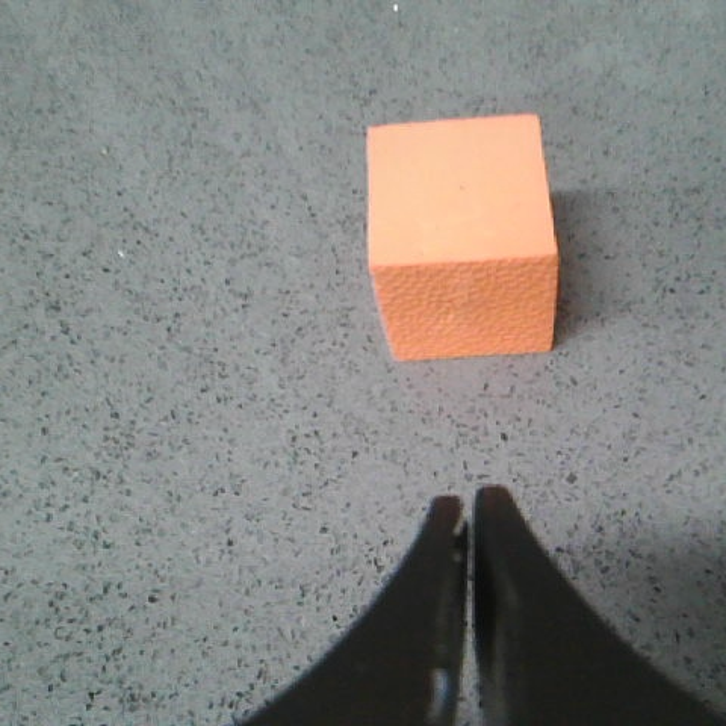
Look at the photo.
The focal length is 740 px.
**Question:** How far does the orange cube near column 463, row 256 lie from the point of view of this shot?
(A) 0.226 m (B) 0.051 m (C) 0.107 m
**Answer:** (A) 0.226 m

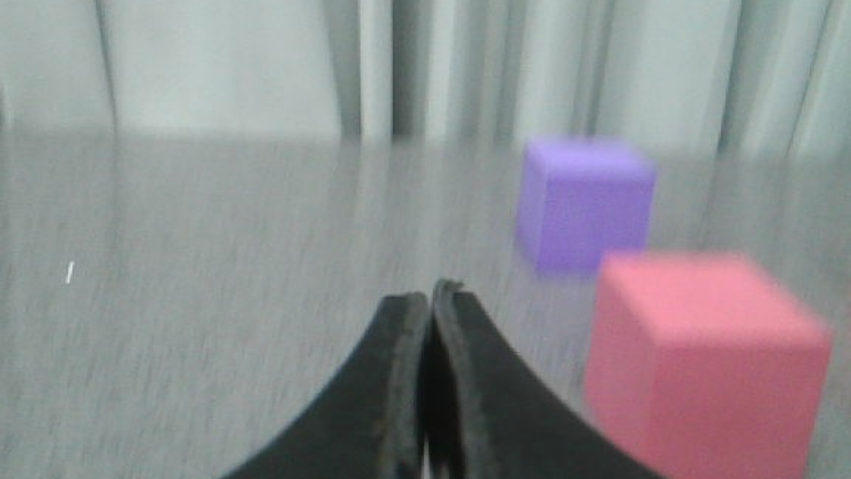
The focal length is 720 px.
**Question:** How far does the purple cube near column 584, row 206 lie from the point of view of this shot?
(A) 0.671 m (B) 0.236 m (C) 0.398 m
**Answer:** (C) 0.398 m

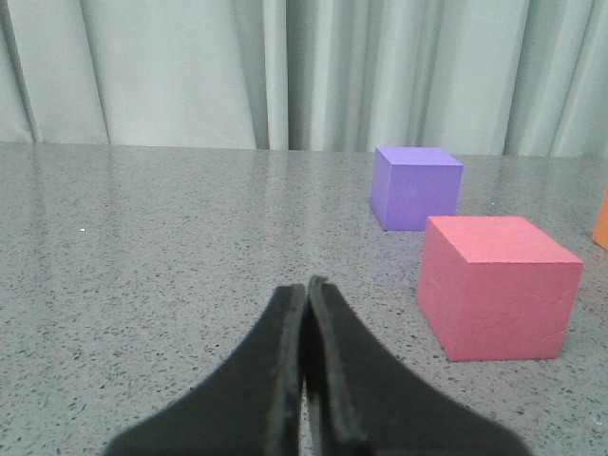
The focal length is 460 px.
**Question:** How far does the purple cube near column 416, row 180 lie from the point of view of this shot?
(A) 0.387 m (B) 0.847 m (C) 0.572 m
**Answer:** (A) 0.387 m

